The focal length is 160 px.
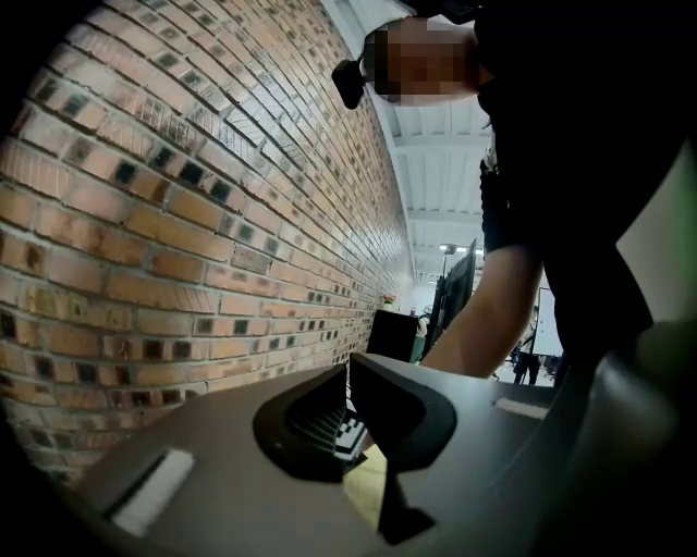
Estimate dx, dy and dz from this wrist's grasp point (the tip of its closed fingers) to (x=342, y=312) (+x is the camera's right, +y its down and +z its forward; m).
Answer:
(-0.046, 0.152, 0.826)

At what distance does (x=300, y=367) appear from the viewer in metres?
0.645

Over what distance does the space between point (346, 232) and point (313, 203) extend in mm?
288

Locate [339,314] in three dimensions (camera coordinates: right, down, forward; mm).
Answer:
(-54, 211, 901)

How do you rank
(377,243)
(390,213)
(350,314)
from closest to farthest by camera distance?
(350,314) < (377,243) < (390,213)

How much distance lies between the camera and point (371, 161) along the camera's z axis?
964mm

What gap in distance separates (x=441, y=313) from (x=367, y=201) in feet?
3.968

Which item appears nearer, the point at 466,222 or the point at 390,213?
the point at 390,213

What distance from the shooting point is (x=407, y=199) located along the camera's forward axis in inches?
92.59

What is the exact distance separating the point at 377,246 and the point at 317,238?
776mm

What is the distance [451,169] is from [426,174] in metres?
0.316

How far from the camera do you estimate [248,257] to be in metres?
0.389

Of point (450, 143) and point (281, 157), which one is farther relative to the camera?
point (450, 143)

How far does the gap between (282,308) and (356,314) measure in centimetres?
70.3

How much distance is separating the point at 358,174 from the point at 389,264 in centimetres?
110.9

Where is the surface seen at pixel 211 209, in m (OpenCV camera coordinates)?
(-0.297, -0.147, 0.281)

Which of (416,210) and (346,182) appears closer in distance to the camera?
(346,182)

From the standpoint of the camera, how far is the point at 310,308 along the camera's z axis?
26.21 inches

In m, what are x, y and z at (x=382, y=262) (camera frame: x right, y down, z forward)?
(0.316, -0.137, 1.521)

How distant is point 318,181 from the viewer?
0.571 metres

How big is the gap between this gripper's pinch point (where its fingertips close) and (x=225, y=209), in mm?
409

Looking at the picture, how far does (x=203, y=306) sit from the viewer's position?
0.295m

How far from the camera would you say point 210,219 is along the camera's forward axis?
284 millimetres

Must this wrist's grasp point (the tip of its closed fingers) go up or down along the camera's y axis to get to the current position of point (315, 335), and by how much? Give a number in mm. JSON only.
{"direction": "down", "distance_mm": 214}

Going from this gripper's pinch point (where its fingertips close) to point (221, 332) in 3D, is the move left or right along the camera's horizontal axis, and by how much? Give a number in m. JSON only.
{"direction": "left", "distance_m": 0.325}

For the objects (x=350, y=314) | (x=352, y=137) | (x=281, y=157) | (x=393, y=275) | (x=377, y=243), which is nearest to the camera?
(x=281, y=157)

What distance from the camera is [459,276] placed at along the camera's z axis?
1.173 meters
